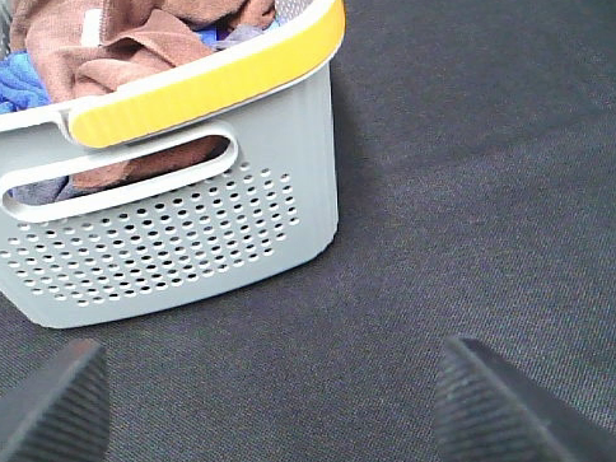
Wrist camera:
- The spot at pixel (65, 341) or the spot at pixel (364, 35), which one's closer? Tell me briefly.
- The spot at pixel (65, 341), I think.
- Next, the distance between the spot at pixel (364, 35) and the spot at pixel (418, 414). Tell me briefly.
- Straight line: 36.9 cm.
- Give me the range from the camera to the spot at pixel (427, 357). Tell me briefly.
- Roughly 38.8 cm.
